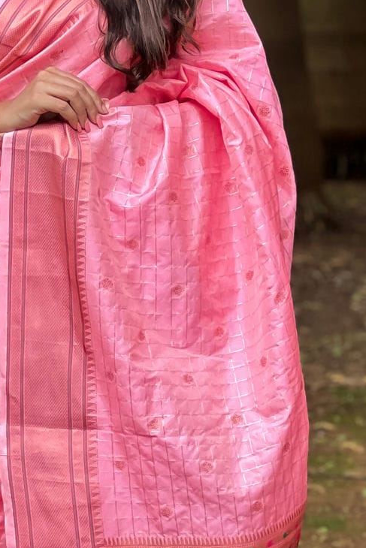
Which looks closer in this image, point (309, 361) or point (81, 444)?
point (81, 444)

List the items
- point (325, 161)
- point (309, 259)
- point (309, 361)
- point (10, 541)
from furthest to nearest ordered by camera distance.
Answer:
point (325, 161)
point (309, 259)
point (309, 361)
point (10, 541)

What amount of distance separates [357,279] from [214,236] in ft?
19.0

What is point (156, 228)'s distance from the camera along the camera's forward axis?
297 centimetres

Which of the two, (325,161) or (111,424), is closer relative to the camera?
(111,424)

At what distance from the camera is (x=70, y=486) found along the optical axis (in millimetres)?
2919

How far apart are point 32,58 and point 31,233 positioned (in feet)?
0.88

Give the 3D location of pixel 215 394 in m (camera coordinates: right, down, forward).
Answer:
(0.05, 0.19, 2.98)

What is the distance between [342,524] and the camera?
5.59 m

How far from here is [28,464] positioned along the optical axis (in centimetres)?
291

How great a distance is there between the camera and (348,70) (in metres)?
11.2

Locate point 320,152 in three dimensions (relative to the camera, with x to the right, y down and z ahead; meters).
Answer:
(0.67, -0.60, 9.47)

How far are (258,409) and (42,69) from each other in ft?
2.03

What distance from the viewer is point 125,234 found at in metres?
2.96

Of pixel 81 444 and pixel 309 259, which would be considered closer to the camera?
pixel 81 444

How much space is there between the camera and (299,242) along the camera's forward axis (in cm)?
938

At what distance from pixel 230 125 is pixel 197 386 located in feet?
1.34

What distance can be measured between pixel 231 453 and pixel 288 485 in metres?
0.12

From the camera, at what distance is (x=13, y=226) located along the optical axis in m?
2.92

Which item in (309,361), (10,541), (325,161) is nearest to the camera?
(10,541)

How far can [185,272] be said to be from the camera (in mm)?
2984

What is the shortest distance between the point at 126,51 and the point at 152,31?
0.20 ft

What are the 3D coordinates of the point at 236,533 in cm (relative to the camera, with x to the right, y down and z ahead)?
(8, 40, 297)
